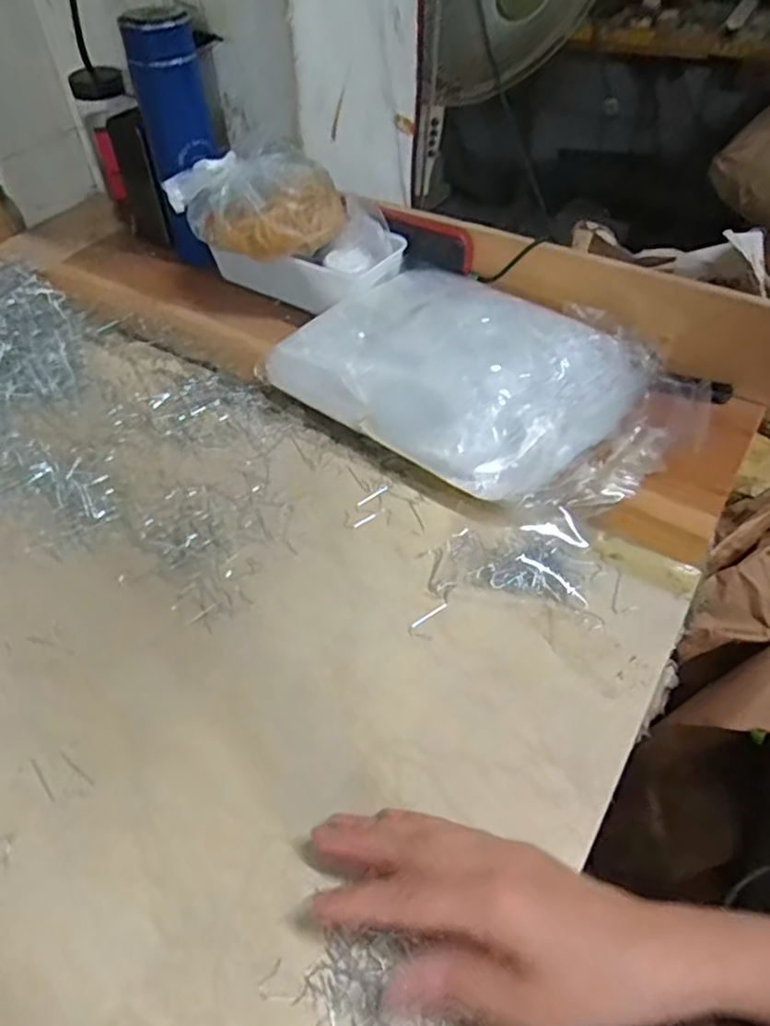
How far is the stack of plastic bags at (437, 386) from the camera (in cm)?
57.2
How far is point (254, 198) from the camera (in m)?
0.595
